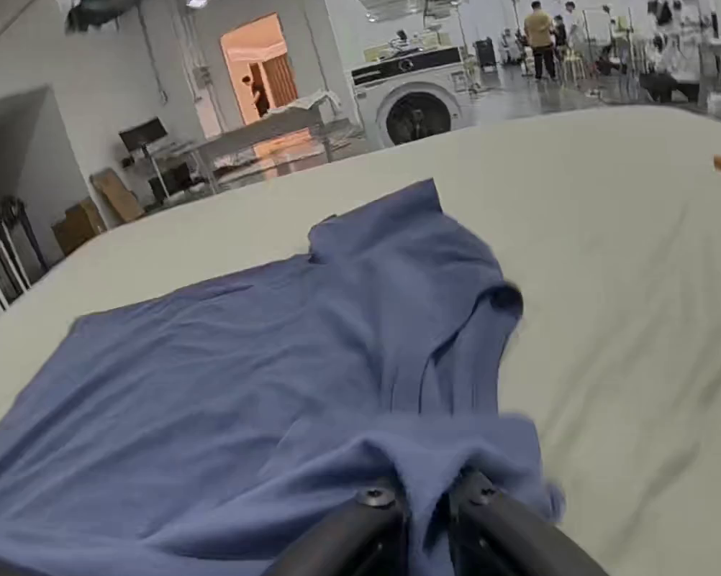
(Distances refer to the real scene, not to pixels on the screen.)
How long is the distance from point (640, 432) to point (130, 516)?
34.3 cm

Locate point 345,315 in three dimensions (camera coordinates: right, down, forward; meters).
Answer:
(-0.015, 0.025, 0.382)

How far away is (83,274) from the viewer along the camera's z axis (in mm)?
947

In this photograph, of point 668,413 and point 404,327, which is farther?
point 404,327

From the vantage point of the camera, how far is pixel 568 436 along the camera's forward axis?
20.5 centimetres

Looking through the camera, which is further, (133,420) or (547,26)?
(547,26)

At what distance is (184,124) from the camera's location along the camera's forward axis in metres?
6.311

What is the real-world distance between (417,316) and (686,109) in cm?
472.7

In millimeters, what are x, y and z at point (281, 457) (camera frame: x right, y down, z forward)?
(-55, 112, 257)

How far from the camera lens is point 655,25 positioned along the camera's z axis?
3199 mm

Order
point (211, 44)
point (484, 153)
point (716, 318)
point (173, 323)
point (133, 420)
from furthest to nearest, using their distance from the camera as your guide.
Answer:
point (211, 44)
point (484, 153)
point (173, 323)
point (133, 420)
point (716, 318)

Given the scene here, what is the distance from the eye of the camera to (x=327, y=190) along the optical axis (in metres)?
0.840

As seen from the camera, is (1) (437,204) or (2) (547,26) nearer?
(1) (437,204)

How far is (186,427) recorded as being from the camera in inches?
12.49

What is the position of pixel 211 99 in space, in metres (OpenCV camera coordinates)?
(-2.760, -3.293, 6.578)

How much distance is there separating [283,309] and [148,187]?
6562mm

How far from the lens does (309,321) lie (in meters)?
0.401

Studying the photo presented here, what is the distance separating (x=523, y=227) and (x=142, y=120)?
23.637 ft

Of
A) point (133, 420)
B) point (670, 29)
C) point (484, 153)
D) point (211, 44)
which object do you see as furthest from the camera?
point (211, 44)

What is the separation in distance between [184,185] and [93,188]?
148.1cm

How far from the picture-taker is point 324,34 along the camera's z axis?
6.084 metres

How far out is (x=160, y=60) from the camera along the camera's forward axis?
576.0 centimetres

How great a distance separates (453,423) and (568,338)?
0.380 ft
